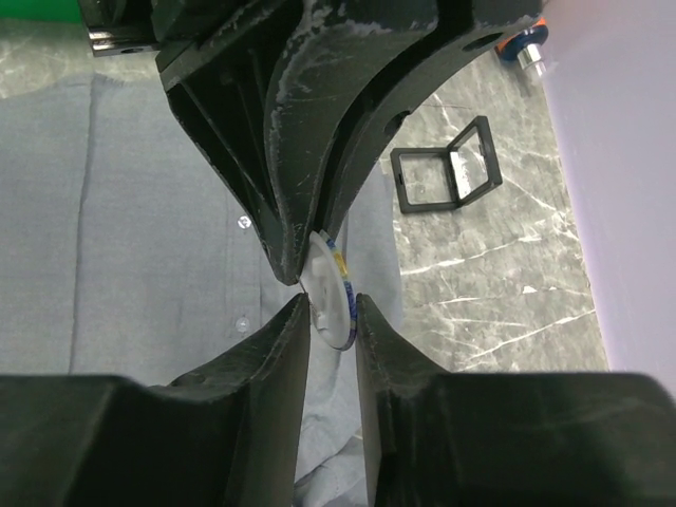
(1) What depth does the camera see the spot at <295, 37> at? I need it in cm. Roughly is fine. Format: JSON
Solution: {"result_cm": 6}
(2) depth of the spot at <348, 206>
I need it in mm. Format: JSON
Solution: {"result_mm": 133}
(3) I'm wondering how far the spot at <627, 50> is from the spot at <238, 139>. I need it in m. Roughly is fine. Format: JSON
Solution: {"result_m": 0.50}
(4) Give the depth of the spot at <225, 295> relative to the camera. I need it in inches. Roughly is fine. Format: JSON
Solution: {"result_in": 14}
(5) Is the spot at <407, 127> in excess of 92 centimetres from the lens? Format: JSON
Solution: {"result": false}
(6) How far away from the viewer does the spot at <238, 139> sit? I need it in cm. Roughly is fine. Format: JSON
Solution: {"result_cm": 12}
